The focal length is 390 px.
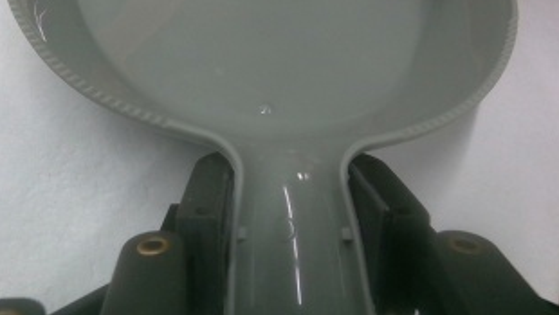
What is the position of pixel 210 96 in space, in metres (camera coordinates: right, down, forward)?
(-0.024, -0.021, 0.135)

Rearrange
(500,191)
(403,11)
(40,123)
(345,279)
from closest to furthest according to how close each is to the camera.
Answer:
1. (345,279)
2. (40,123)
3. (500,191)
4. (403,11)

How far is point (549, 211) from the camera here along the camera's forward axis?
14.9cm

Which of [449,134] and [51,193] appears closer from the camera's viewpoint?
[51,193]

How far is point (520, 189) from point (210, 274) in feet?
0.421

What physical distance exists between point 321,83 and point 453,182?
0.060m

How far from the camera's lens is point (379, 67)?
16.0 centimetres

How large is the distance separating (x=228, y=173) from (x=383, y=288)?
0.041 metres

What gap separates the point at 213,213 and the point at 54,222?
0.228 feet

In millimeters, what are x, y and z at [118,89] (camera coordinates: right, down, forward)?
(-50, -21, 117)

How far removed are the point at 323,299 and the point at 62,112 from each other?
0.359ft

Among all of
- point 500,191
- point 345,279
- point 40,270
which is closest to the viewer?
point 345,279

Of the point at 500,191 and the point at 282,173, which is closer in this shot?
the point at 282,173

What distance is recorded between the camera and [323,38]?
0.165m

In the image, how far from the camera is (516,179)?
0.501 ft

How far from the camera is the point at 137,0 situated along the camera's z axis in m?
0.160

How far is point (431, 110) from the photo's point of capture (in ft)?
0.417

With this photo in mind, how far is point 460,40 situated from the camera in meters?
0.160

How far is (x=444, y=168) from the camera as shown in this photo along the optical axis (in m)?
0.149

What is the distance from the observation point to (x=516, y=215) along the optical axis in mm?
145

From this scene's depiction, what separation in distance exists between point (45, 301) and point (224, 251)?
0.064 meters

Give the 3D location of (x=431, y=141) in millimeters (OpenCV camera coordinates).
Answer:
(56, -6, 151)

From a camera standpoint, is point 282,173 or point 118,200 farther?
point 118,200
